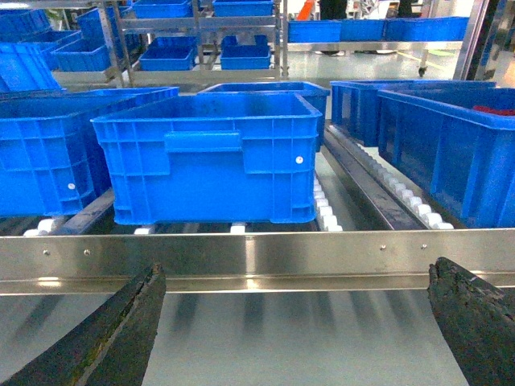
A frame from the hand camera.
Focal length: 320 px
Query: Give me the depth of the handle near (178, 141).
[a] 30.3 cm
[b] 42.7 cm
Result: [b]
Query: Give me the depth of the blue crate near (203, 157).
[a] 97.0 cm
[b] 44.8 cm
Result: [b]
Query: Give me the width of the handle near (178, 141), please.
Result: 2.6 cm
